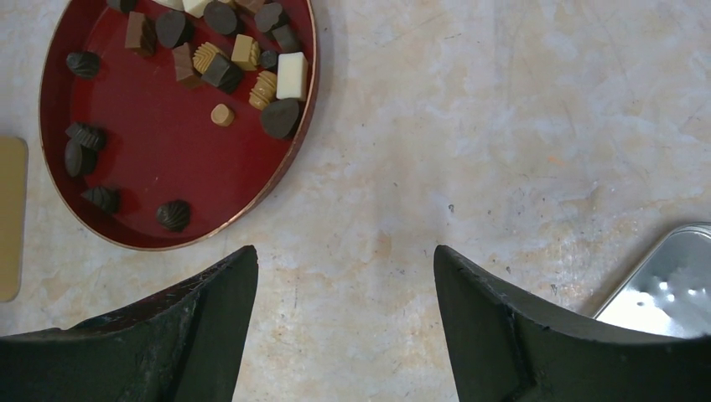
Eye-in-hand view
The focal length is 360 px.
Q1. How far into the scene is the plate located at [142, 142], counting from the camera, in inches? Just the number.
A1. 13.7

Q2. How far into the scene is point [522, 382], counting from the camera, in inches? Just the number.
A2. 2.9

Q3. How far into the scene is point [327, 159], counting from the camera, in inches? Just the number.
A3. 11.5

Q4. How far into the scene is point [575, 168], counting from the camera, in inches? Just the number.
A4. 9.4

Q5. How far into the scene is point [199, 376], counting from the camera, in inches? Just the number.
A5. 3.5

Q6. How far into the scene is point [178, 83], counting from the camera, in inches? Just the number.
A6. 13.4

